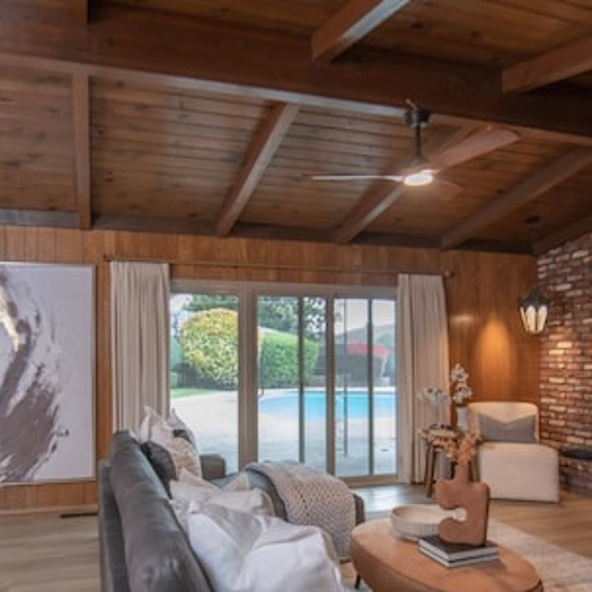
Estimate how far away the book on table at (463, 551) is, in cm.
257.2
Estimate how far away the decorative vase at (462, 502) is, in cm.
261.9
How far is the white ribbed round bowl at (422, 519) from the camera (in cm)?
290.1
